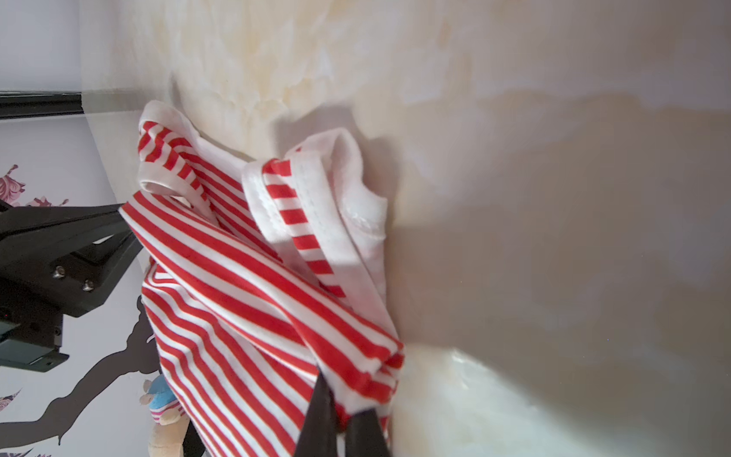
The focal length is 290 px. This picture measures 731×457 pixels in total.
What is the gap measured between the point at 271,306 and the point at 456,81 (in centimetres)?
9.4

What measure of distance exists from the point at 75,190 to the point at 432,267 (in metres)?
0.777

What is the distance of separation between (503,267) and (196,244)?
125mm

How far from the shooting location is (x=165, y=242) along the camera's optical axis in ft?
0.440

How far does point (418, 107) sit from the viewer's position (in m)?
0.075

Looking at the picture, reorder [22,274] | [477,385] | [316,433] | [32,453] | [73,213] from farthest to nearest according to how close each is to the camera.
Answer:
[32,453] → [73,213] → [22,274] → [477,385] → [316,433]

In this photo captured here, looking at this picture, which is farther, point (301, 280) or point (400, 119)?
point (301, 280)

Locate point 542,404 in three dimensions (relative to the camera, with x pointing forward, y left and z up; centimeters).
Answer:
(7.9, -4.4, -4.1)

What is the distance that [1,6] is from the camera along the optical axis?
1.015 feet

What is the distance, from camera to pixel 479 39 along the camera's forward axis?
6.2 centimetres

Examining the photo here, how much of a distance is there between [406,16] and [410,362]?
10.1cm

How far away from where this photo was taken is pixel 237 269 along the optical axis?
11.7 centimetres

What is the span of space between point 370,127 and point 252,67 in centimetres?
6.7

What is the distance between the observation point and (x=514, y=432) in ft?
0.287

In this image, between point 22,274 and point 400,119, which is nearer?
point 400,119

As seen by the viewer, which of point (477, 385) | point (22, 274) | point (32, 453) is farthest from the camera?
point (32, 453)

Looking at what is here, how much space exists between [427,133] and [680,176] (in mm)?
45

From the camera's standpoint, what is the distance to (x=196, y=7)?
131 millimetres

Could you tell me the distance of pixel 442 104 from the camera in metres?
0.071

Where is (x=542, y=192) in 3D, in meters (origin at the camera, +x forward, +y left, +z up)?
(0.064, -0.037, 0.007)

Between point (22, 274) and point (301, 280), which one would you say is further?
point (22, 274)

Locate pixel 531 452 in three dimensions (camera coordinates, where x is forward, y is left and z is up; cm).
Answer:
(8.6, -4.5, -5.7)

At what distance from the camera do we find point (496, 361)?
0.084m
